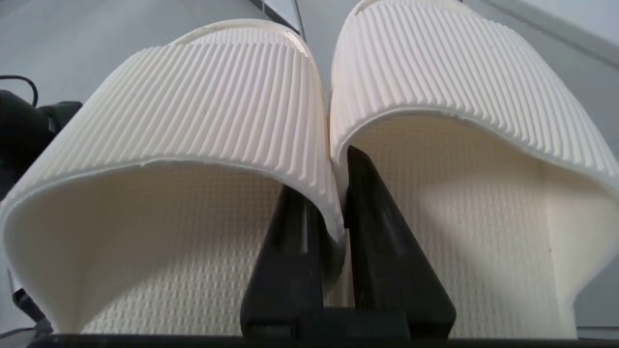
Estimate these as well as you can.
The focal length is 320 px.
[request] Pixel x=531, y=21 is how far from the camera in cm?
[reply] Approximately 24.2 cm.
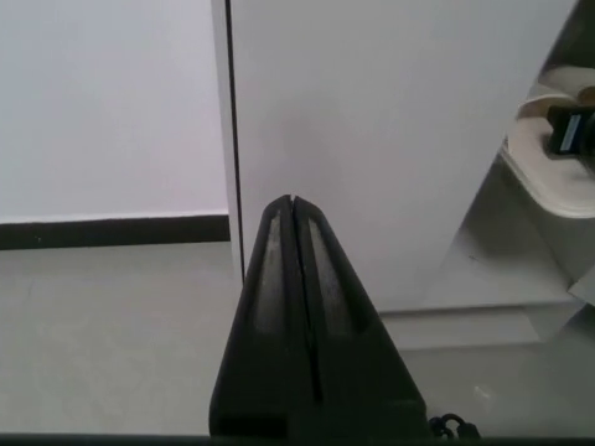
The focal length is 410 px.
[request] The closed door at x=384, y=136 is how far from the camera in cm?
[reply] Approximately 38.2 cm.
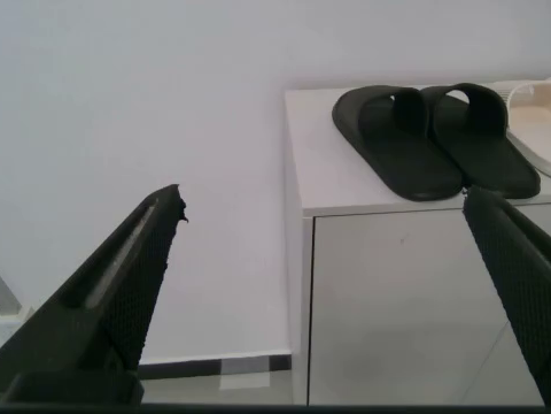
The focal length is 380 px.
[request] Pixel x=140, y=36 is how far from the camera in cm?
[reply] Approximately 53.4 cm.
